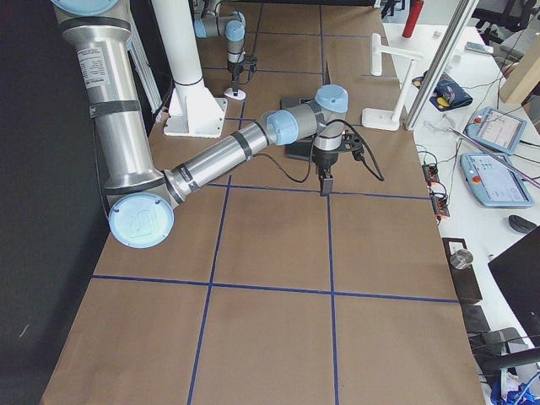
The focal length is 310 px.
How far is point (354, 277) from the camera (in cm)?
103.7
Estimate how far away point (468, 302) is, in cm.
106.8
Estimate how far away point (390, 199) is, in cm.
122.1
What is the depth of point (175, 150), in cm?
136.8
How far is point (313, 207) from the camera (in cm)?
119.7
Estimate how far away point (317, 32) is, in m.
1.956
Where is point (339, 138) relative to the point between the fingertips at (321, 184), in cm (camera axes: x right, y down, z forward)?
1.8, -10.8, -17.3
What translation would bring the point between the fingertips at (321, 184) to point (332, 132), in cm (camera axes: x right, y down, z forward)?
-0.7, -11.8, -20.6
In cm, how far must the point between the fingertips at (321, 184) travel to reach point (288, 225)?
25.3
